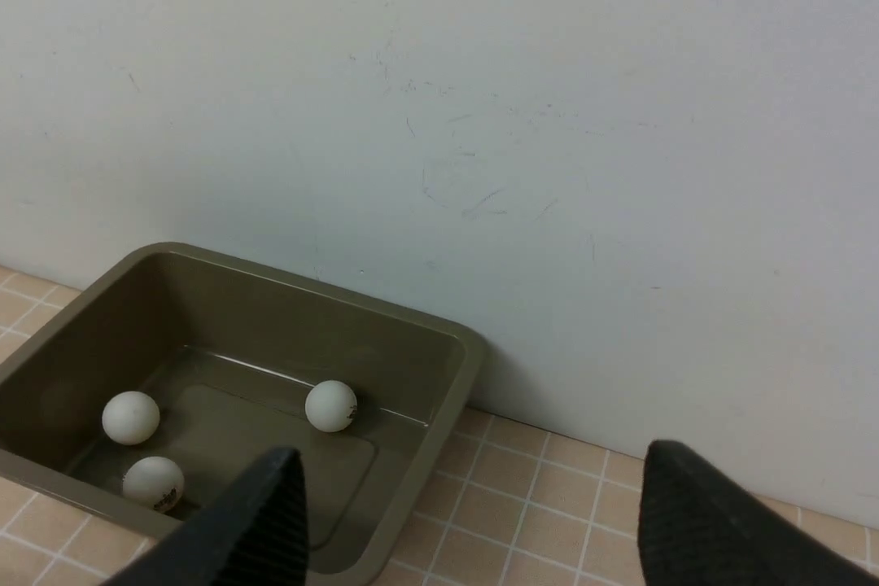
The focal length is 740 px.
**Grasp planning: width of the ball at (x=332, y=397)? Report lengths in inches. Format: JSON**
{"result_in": 1.6}

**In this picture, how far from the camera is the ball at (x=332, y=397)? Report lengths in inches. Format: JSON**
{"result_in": 22.3}

